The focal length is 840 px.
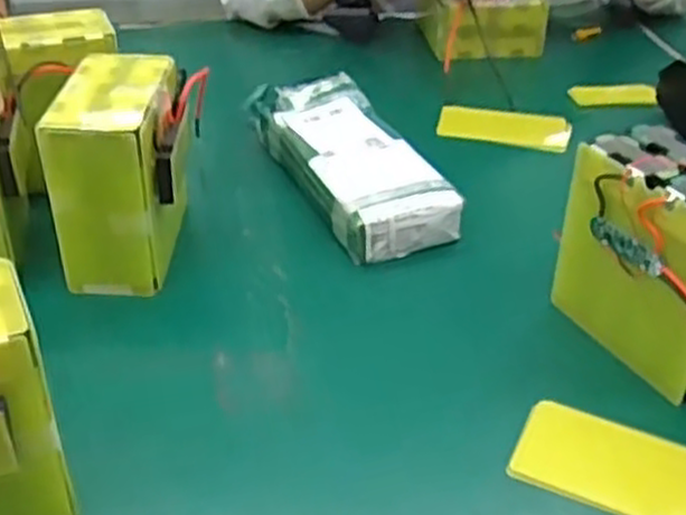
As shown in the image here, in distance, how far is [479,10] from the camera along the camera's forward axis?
1.011 m

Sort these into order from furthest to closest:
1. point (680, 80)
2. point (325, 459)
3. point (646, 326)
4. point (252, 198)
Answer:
point (680, 80)
point (252, 198)
point (646, 326)
point (325, 459)

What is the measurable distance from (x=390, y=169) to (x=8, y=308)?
0.398m

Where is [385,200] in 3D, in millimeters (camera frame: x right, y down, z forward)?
(36, -47, 699)

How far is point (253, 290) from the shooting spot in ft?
2.199

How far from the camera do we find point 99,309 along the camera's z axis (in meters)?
0.650

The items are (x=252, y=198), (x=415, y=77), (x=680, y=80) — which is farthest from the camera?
(x=415, y=77)

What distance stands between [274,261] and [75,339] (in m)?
0.173

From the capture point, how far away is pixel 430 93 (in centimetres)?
99.0

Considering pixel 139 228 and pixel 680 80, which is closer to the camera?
pixel 139 228

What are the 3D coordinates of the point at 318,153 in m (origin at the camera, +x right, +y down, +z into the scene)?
(-0.023, -0.095, 0.768)

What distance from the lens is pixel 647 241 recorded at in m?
0.545

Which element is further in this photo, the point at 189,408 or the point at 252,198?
the point at 252,198

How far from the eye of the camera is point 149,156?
0.612 m

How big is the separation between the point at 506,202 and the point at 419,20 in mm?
437

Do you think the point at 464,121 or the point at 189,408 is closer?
the point at 189,408

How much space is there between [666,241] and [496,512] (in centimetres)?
20.2

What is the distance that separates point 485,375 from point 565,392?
56 millimetres

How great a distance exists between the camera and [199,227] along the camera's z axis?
0.751 m

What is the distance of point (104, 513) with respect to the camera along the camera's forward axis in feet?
1.626

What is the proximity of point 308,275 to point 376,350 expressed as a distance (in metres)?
0.109

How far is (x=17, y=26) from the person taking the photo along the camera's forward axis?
0.732 metres

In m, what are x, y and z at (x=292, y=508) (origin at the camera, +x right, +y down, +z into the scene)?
(-0.030, 0.148, 0.492)
